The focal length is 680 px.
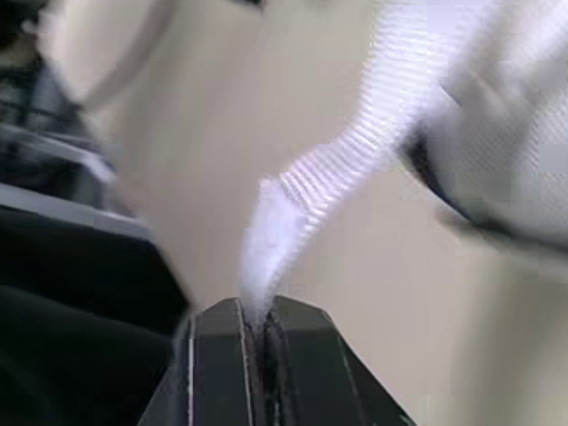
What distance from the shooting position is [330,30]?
249 mm

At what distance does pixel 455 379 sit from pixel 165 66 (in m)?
0.233

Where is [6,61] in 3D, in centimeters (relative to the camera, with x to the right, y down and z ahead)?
(-13.7, -7.5, 32.6)

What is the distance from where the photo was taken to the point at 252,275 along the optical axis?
85 millimetres

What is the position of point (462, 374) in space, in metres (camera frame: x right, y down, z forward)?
(0.044, 0.041, 0.172)

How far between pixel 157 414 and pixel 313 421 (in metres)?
0.016

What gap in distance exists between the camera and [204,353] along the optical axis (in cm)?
7.6

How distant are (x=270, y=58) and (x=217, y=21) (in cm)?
5.4

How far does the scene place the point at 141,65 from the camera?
370 millimetres

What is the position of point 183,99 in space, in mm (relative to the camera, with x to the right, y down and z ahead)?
(-48, -53, 324)

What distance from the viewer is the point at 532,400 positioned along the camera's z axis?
0.513ft

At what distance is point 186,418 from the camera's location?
0.219 ft

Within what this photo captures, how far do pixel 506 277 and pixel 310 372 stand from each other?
0.108 metres

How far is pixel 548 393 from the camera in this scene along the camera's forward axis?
154 mm

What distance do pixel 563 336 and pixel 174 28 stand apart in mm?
258

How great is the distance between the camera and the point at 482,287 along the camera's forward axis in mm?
173

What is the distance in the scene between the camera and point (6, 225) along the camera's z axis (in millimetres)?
822

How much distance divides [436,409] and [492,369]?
0.019 metres
